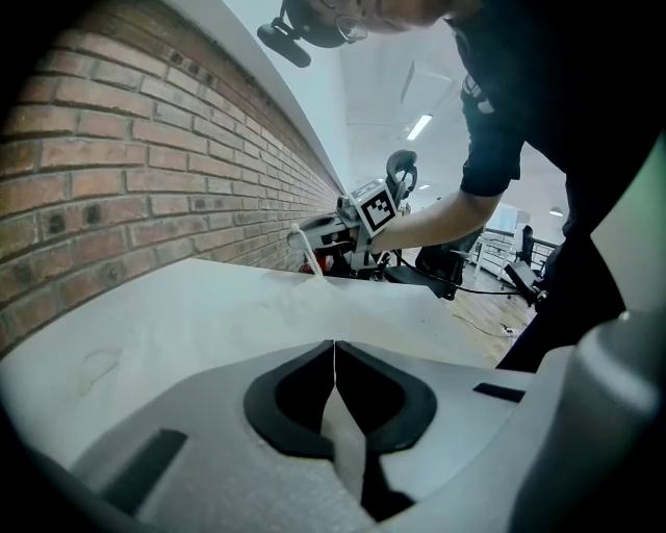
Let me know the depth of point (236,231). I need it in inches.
21.7
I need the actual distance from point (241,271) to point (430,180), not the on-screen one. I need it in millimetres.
4960
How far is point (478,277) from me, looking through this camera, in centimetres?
252.2
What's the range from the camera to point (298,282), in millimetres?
276
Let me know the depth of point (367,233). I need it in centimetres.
25.8
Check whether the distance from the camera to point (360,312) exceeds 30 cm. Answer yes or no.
No.
